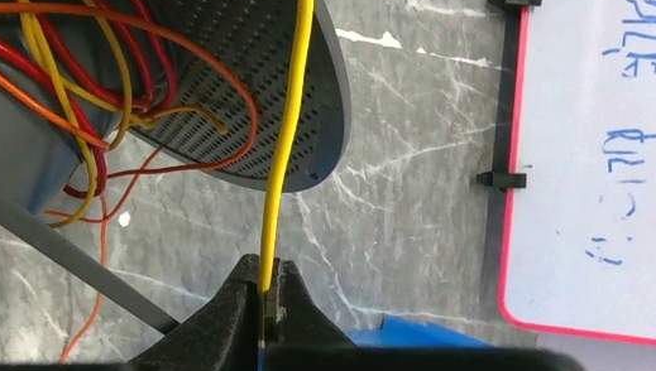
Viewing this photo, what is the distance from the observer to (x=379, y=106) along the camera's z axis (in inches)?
15.96

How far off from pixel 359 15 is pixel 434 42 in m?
0.085

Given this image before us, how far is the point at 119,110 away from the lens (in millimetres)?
147

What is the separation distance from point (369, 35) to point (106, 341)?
0.261 meters

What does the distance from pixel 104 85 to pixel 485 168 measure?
42.3cm

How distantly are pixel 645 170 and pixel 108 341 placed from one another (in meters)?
0.426

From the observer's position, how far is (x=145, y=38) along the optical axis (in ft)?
0.456

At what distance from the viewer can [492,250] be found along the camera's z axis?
1.725 feet

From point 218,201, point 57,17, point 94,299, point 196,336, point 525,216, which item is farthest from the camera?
point 525,216

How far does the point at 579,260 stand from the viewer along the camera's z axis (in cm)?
47.8

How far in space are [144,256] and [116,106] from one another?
0.550 ft

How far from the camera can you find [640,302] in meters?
0.469

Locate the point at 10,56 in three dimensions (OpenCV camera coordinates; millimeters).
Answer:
(-69, -28, 115)

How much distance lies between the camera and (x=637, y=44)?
45.8 cm

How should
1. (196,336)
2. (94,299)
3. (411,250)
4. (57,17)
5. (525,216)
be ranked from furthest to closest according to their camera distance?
1. (525,216)
2. (411,250)
3. (94,299)
4. (57,17)
5. (196,336)

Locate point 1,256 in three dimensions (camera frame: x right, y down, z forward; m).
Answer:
(-0.152, 0.033, 0.244)

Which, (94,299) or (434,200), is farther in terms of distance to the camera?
(434,200)

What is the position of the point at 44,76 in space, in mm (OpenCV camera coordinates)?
(-65, -25, 122)

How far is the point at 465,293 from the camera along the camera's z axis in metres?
0.515

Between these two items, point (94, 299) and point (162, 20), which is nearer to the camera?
point (162, 20)

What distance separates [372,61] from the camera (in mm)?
394

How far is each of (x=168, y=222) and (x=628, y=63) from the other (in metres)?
0.387

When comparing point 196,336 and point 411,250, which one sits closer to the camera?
point 196,336
